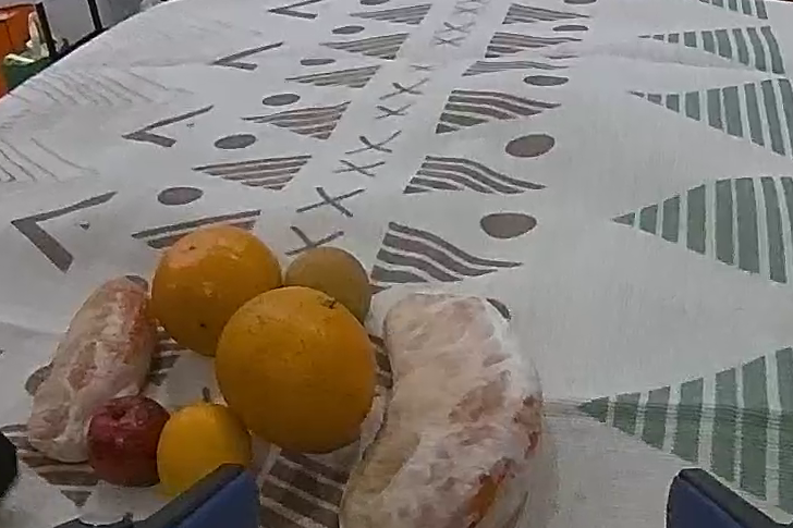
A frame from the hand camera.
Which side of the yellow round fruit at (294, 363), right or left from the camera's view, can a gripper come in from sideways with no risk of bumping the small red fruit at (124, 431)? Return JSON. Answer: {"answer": "right"}
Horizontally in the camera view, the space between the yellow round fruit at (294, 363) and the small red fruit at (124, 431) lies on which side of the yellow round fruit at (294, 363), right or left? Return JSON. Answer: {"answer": "left"}
